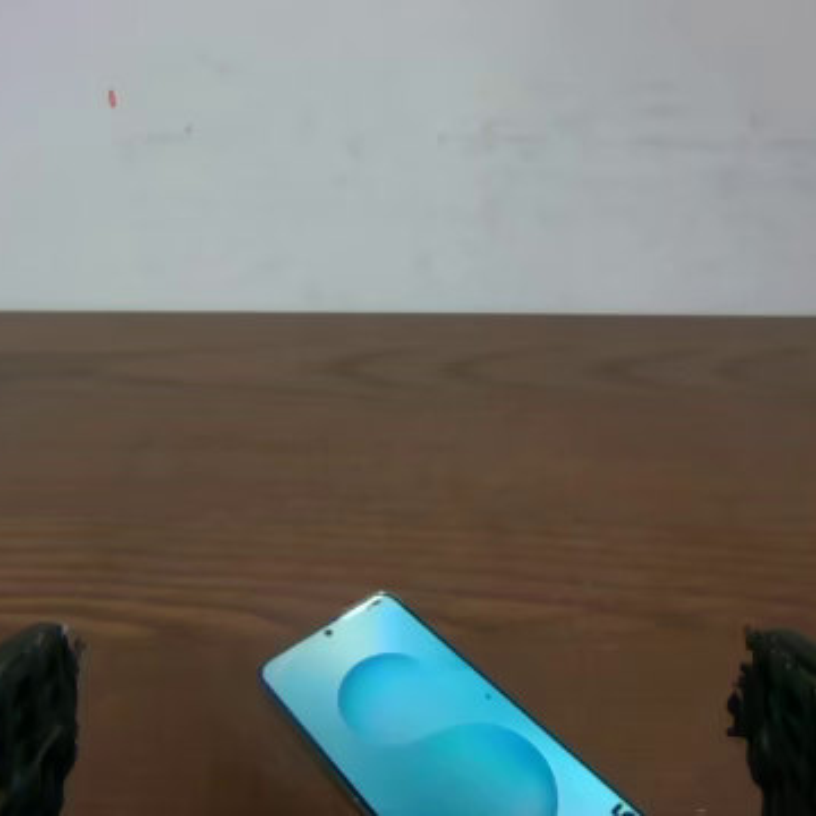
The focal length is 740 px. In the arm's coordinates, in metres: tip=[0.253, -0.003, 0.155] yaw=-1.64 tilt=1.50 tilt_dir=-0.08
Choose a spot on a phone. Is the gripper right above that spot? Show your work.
Phone: at (436, 737)
Going straight down, the gripper lands: below the picture
Offset right in the picture ≈ 0.016 m
Offset up in the picture ≈ 0.104 m
Picture right, in the arm's axes = (cos(yaw), sin(yaw)) = (cos(-1.64), sin(-1.64)) = (-0.069, -0.998)
Picture up, in the arm's axes = (-sin(yaw), cos(yaw)) = (0.998, -0.069)
Move = offset right * picture right + offset up * picture up = 0.016 * (-0.069, -0.998) + 0.104 * (0.998, -0.069) = (0.103, -0.023) m
Goal = tip + move = (0.253, -0.003) + (0.103, -0.023) = (0.356, -0.026) m
Length of the move = sqrt(0.103^2 + (-0.023)^2) = 0.106 m
Lined up (within 0.02 m)? 0.106 >= 0.02, so no
